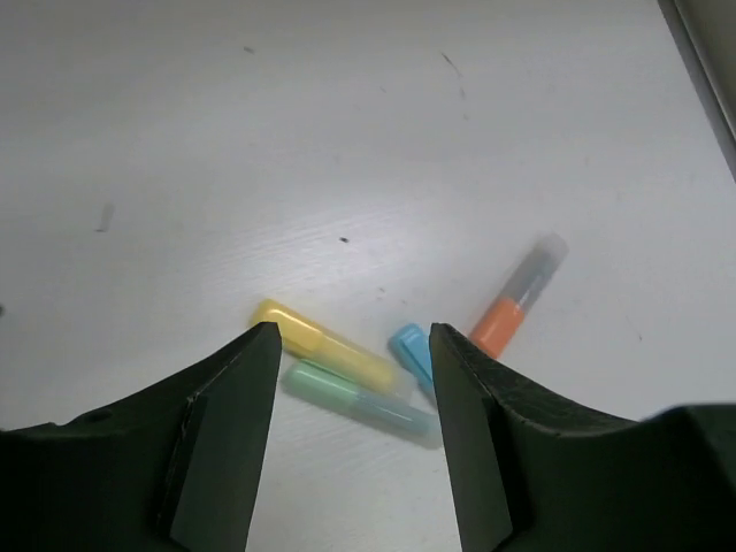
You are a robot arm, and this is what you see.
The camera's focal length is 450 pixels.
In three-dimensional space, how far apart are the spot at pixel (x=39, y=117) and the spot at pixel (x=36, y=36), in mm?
Between the spot at pixel (x=39, y=117) and the spot at pixel (x=36, y=36), the distance is 59 millimeters.
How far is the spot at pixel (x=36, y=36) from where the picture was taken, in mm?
The estimated depth of the spot at pixel (x=36, y=36) from the camera is 296 millimeters.
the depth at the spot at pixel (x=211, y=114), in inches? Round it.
The spot at pixel (x=211, y=114) lies at roughly 12 inches from the camera.
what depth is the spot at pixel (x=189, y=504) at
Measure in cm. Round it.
Seen from the camera, the spot at pixel (x=189, y=504) lies at a depth of 8 centimeters.
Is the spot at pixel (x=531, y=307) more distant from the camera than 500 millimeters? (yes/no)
no
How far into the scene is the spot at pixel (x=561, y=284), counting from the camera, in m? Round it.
The depth of the spot at pixel (x=561, y=284) is 0.36 meters.
